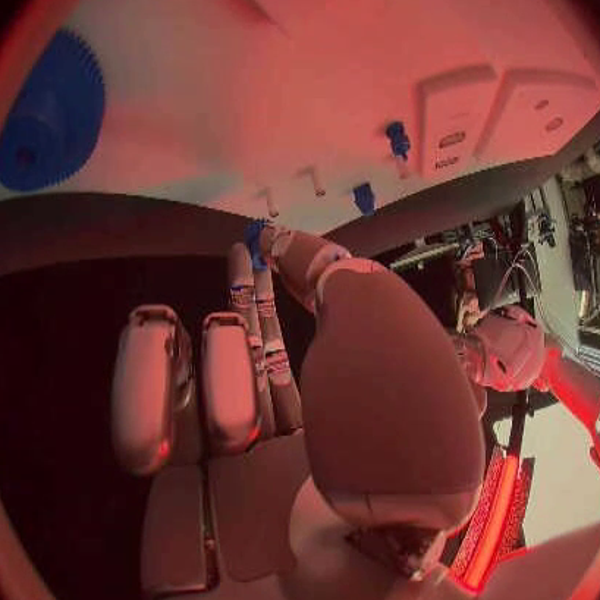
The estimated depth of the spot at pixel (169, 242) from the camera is 19 centimeters.
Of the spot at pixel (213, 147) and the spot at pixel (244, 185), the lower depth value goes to the spot at pixel (213, 147).
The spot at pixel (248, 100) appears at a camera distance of 8 centimeters.
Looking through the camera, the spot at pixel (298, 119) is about 10 centimeters away.
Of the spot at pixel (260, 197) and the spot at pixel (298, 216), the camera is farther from the spot at pixel (298, 216).
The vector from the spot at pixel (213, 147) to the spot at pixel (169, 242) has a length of 13 centimeters.
